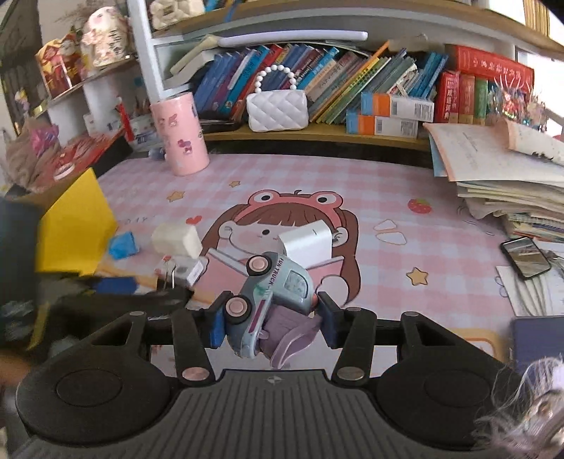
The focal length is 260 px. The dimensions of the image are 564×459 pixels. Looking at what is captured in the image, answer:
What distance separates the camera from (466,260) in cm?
25.1

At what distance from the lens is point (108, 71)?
59.2 cm

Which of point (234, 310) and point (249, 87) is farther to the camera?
point (249, 87)

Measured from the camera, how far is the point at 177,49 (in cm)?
55.5

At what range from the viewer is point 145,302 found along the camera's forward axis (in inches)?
6.36

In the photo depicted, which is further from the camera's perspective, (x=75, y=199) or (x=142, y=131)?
(x=142, y=131)

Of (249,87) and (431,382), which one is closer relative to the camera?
(431,382)

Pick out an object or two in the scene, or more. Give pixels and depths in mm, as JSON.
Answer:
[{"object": "toy truck", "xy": [273, 300], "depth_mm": 122}]

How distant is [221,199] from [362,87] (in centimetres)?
36.2

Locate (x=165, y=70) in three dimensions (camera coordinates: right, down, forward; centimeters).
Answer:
(-27.2, -41.3, 52.9)

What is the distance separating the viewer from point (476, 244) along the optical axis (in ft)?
0.871

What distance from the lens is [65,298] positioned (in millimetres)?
135

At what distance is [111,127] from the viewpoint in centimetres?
78.5

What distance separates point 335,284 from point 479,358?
8.26 inches

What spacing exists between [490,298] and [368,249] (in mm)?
159

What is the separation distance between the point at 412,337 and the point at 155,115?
0.529 m

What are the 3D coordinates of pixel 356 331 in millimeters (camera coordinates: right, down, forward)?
(27, 31, 78)

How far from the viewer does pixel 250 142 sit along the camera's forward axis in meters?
0.586
